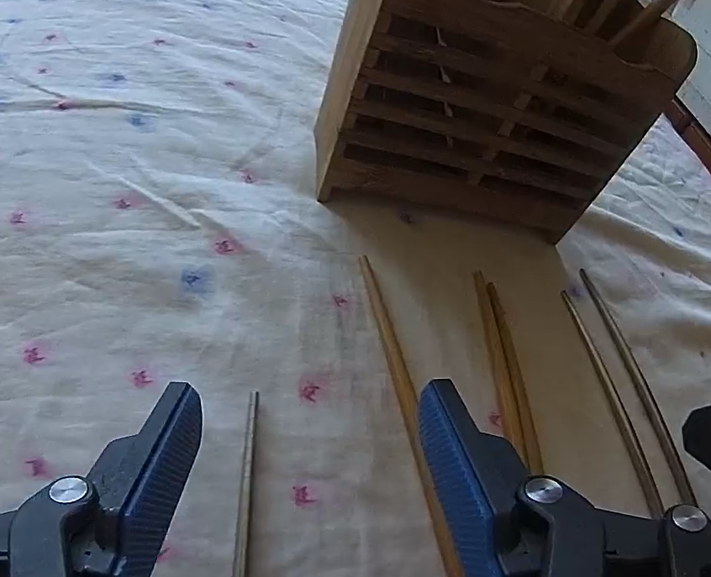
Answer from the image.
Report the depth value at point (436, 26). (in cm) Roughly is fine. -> About 17 centimetres from the camera.
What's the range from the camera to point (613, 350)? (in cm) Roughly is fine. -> The camera is 24 centimetres from point (613, 350).
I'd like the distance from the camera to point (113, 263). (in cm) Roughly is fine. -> Approximately 18 centimetres.
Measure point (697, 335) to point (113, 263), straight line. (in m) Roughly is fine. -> The distance is about 0.33 metres.
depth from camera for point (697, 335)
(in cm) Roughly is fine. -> Roughly 28 centimetres from the viewpoint.
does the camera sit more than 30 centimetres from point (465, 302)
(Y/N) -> N
